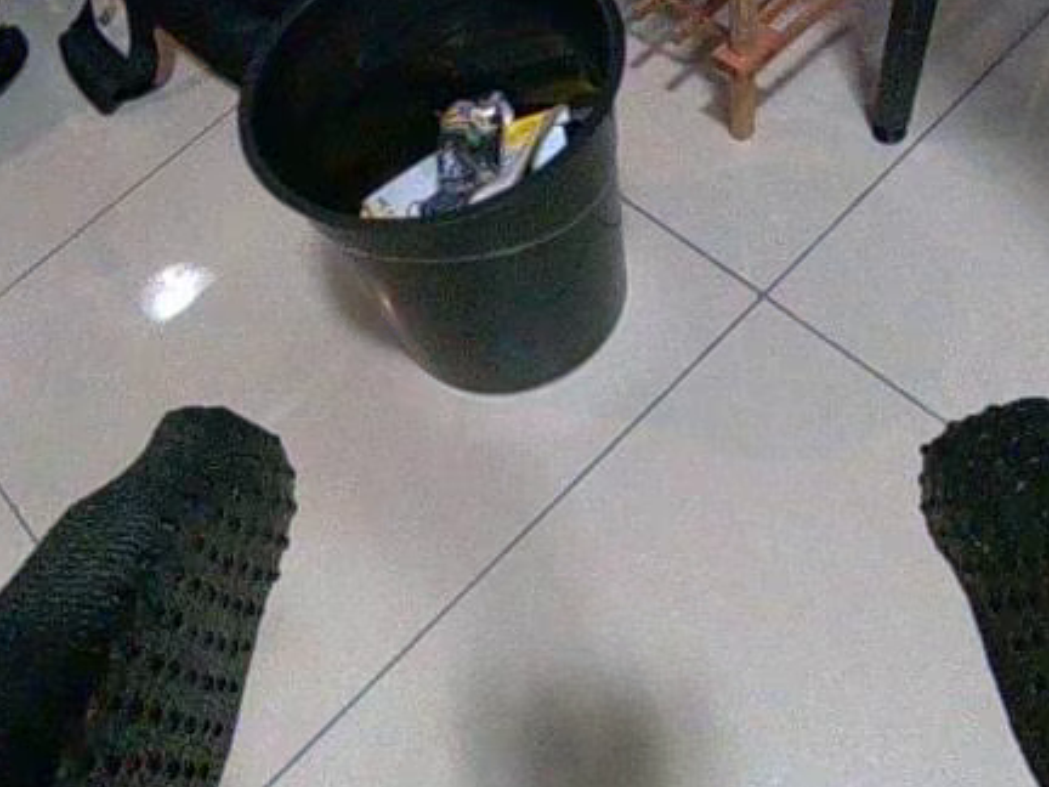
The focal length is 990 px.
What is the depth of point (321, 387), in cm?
83.7
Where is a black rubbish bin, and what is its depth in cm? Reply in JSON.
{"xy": [501, 292], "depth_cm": 66.3}
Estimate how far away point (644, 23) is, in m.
0.96
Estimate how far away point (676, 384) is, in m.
0.78
